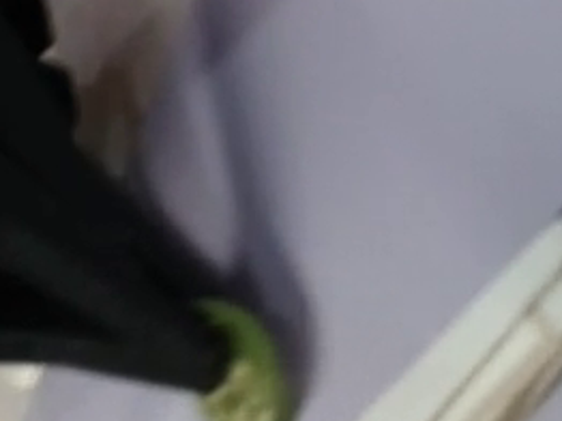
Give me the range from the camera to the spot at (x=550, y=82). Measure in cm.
12.4 centimeters from the camera.
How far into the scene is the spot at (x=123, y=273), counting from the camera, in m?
Looks like 0.156 meters.
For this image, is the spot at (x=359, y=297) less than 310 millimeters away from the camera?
yes
